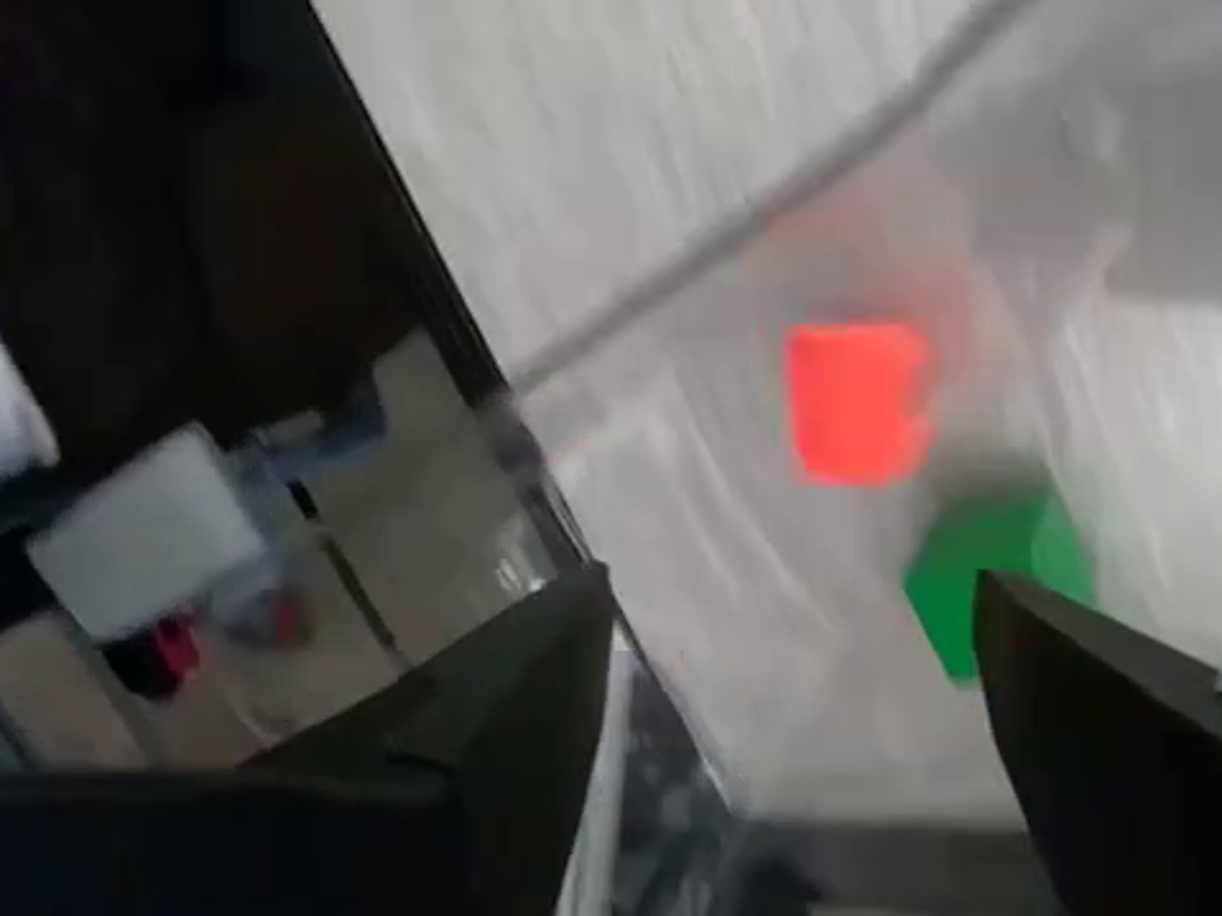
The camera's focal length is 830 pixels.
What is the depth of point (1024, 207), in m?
0.176
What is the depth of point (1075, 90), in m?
0.163
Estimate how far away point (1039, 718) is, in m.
0.093
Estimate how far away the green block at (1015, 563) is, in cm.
19.9
